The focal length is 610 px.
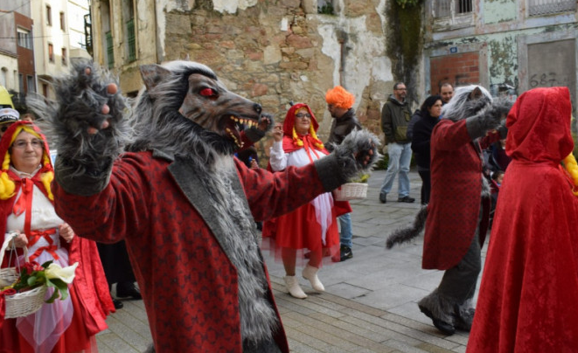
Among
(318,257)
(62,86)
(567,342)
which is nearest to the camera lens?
(62,86)

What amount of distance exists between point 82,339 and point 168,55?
33.5 ft

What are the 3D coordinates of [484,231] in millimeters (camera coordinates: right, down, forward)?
(1555, 434, 4899)

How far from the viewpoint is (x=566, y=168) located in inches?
139

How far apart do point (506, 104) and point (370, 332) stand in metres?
2.07

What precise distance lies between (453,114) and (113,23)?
1309cm

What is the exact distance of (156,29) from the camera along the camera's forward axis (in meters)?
13.1

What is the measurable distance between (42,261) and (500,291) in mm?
2603

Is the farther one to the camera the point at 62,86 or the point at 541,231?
the point at 541,231

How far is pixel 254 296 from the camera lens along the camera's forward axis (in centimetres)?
246

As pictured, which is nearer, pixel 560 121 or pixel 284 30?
pixel 560 121

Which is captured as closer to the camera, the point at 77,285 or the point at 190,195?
the point at 190,195

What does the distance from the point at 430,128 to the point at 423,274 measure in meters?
1.58

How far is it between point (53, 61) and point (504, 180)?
44466 millimetres

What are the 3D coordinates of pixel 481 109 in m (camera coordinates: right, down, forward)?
(1.39, -0.48, 4.45)

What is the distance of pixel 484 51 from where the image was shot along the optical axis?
1677cm

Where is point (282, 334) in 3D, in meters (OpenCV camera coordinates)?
(-0.03, 0.67, 2.61)

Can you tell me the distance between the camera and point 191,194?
2.32 metres

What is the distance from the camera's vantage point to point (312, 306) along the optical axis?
5.68m

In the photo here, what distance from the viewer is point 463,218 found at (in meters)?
4.60

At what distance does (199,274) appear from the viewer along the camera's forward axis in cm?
227

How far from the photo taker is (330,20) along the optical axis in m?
15.0

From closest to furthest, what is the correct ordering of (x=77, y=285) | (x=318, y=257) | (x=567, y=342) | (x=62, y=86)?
(x=62, y=86), (x=567, y=342), (x=77, y=285), (x=318, y=257)
